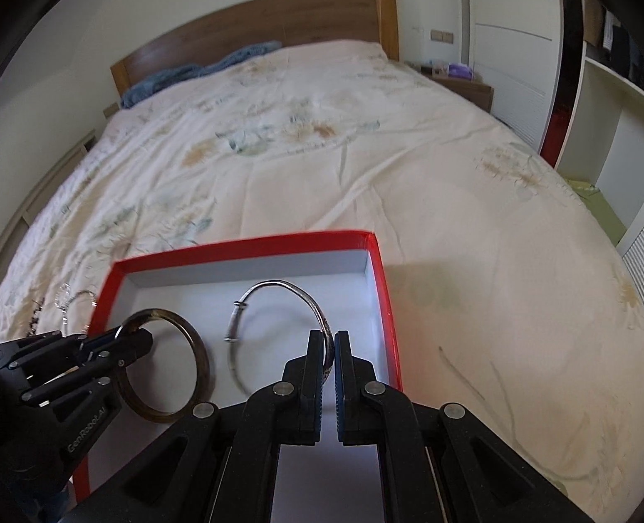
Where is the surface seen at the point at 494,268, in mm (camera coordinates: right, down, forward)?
(117, 4, 147)

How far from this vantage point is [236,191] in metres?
0.244

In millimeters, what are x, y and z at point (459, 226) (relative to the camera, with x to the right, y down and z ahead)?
(103, -27, 172)

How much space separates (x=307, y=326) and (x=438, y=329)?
0.079 m

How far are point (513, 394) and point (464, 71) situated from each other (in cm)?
166.5

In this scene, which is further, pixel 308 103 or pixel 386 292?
pixel 308 103

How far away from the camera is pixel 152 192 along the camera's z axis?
11.75 inches

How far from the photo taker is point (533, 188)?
0.615 feet

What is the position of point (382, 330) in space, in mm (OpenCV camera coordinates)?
(30, 34, 122)

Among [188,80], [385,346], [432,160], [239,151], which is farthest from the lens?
[188,80]

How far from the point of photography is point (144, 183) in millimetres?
333

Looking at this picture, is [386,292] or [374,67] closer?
[386,292]

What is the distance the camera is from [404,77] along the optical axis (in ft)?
1.989

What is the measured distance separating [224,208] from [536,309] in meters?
0.268

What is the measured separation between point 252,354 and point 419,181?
192mm

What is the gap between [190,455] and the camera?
4.4 cm

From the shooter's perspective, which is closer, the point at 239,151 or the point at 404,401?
the point at 404,401

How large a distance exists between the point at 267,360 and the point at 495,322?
14.1cm

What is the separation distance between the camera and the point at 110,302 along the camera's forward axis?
0.493ft

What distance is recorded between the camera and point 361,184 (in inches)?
8.45

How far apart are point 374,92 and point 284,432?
59.8 cm

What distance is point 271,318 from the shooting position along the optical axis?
160 mm

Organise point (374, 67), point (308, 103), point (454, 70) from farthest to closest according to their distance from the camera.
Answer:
point (454, 70)
point (374, 67)
point (308, 103)
